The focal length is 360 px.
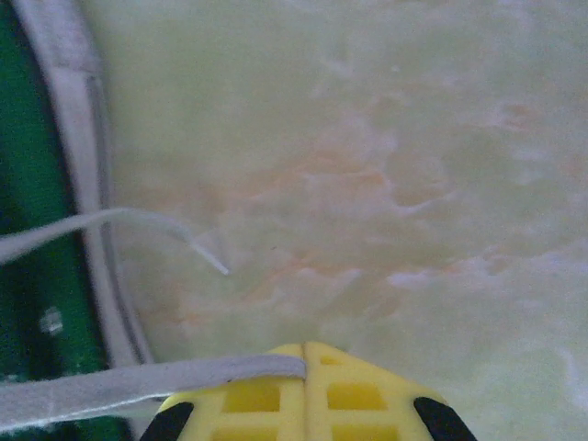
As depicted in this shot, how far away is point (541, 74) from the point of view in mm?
122

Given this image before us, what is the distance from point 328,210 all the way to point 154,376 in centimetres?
7.3

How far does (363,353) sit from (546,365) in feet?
0.209

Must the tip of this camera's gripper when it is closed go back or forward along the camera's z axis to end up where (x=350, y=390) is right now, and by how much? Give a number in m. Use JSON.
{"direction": "back", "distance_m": 0.020}

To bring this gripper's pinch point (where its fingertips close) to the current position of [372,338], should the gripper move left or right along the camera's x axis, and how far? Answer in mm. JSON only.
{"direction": "right", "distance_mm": 24}

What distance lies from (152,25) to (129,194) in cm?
5.9

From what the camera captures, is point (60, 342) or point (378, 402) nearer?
point (378, 402)

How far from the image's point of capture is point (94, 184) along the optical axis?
11.1cm

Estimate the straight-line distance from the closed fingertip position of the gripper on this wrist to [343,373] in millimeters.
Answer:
21

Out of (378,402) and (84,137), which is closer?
(378,402)

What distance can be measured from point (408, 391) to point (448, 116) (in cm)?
9.3

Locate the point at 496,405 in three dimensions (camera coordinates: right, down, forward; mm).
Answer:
(69, 64, 123)

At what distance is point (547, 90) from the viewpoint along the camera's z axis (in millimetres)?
122

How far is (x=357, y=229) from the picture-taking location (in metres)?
0.122

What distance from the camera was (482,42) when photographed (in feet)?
0.399

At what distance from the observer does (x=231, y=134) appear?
0.401ft

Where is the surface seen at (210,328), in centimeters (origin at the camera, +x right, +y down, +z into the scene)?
(-2.9, 3.7, 12.3)

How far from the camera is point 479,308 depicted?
12.2cm

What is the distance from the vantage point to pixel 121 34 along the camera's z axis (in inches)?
4.80

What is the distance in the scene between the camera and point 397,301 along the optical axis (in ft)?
0.402

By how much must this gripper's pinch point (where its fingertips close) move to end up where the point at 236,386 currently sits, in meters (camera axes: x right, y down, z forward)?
(-0.014, -0.003, -0.021)

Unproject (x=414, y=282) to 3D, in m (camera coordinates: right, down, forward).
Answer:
(0.040, 0.021, 0.122)

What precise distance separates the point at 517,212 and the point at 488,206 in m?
0.010

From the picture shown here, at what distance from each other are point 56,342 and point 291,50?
0.121 meters
